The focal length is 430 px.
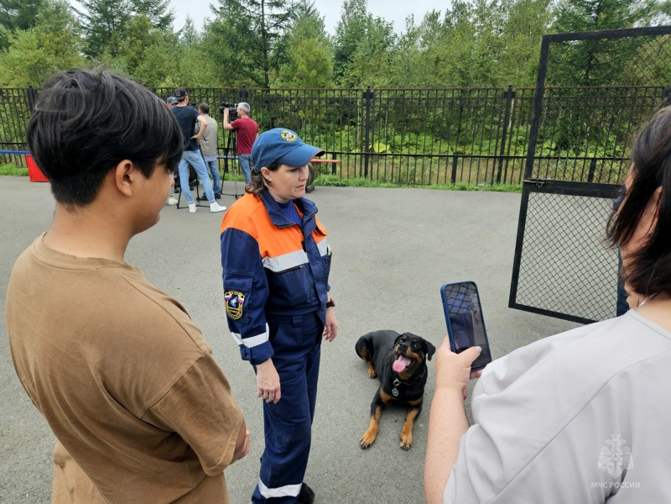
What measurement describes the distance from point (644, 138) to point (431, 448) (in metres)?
0.81

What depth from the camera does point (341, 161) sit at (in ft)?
38.9

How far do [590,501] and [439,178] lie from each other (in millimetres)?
12004

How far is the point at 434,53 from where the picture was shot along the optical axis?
2095cm

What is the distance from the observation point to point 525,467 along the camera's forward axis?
68 centimetres

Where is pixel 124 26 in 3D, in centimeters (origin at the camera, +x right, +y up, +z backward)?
(-1479, 1579, -2984)

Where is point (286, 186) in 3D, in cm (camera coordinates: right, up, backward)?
(-24, 31, -204)

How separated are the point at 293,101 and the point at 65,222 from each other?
441 inches

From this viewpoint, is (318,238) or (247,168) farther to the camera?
(247,168)

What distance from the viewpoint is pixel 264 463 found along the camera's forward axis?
2.14 m

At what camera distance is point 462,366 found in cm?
118

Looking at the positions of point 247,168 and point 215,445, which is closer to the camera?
point 215,445

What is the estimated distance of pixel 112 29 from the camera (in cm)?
3167

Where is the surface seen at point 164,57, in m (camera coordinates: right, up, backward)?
(-10.44, 11.88, -26.05)

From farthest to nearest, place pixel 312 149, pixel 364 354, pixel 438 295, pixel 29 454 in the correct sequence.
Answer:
pixel 438 295, pixel 364 354, pixel 29 454, pixel 312 149

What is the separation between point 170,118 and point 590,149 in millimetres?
12154

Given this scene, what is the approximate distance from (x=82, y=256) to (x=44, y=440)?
2617 millimetres

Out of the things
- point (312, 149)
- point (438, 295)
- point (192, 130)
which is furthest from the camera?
point (192, 130)

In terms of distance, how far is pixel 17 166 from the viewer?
12.8 metres

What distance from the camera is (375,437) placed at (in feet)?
9.37

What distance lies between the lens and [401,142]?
11.1 meters

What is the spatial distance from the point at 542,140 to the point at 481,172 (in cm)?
206

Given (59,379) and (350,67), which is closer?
(59,379)
